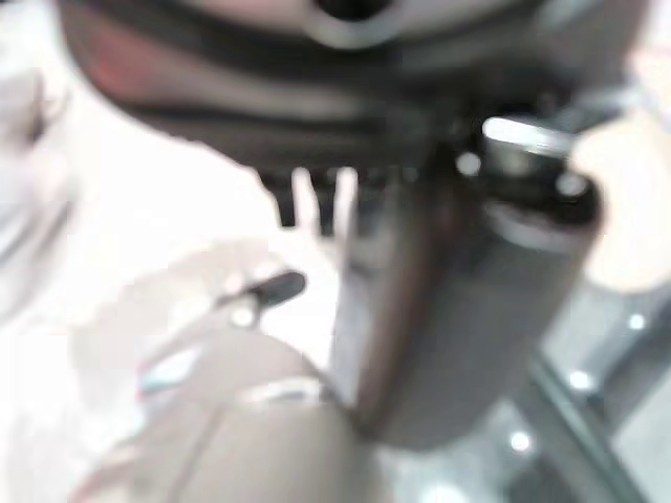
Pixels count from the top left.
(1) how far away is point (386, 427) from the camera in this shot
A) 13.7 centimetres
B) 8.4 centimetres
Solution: B)
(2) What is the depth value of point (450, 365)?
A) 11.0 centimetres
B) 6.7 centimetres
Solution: B)
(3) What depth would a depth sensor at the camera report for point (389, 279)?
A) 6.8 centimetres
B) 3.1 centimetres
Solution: A)
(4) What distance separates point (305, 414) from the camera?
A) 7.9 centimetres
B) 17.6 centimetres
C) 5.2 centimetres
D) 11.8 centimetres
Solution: A)
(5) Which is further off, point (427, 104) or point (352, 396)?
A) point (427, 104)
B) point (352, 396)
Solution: B)
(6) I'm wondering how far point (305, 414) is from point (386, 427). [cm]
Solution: 2.2 centimetres.
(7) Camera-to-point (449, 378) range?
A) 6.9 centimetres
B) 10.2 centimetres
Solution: A)
